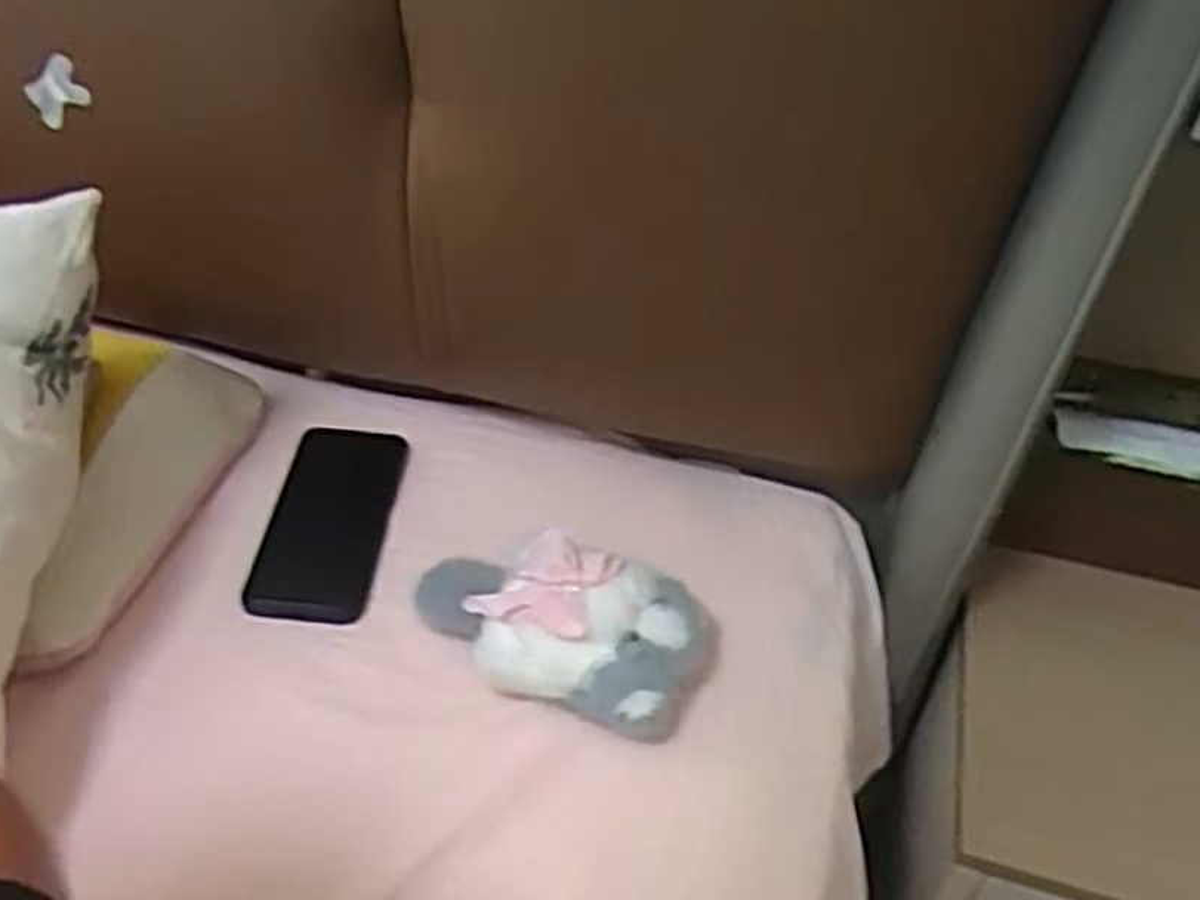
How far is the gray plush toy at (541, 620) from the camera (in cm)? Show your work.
Edges: (423, 574), (704, 676)
Actual size ≈ 18.0 cm
Size in pixels = √((704 − 423)² + (676 − 574)²) = 299 px
Focal length ≈ 1090 px
Distance = focal length × actual size ÷ size in pixels = 1090 × 18.0 ÷ 299 = 65.6 cm
